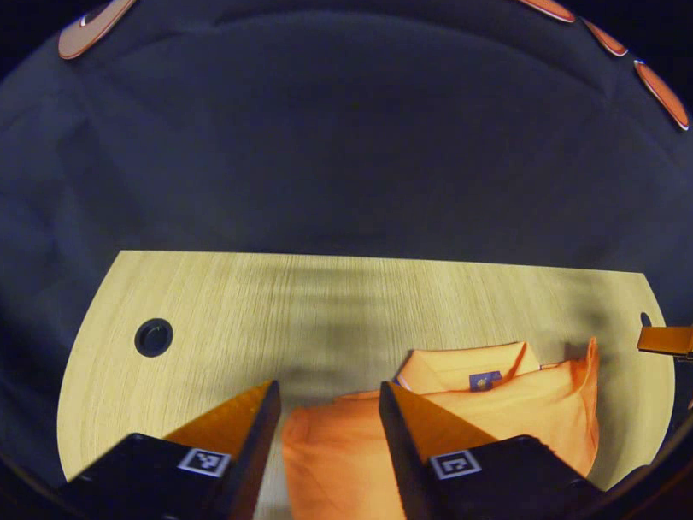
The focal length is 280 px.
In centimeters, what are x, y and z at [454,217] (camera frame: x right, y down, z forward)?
(13.2, -6.0, 31.4)

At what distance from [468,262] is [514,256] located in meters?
0.088

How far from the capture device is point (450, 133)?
9.01 inches

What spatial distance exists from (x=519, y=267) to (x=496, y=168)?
19.5cm

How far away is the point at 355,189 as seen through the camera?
28.7 cm

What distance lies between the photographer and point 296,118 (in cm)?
21.4

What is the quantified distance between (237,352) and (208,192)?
204mm

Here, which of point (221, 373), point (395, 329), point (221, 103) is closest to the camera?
point (221, 103)

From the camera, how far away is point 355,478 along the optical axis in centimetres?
16.1

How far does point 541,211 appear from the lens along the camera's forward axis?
28.7 centimetres

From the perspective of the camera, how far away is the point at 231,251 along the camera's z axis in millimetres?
361

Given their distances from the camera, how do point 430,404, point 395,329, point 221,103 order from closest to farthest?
point 430,404 < point 221,103 < point 395,329

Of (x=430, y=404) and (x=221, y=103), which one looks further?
(x=221, y=103)

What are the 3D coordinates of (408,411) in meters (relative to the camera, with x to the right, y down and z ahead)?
(0.031, 0.081, 0.109)

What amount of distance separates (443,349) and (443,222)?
6.70 inches

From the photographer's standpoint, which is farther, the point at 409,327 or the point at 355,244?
the point at 355,244

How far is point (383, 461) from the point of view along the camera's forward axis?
173mm

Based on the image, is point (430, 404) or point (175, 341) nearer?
point (430, 404)

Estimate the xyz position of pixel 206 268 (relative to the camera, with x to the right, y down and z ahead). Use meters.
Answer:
(-0.185, 0.011, 0.327)

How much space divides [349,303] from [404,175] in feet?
0.554

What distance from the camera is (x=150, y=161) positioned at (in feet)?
0.733

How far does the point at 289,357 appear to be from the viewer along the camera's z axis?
9.82 inches

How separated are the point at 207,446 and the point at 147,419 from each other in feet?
0.703
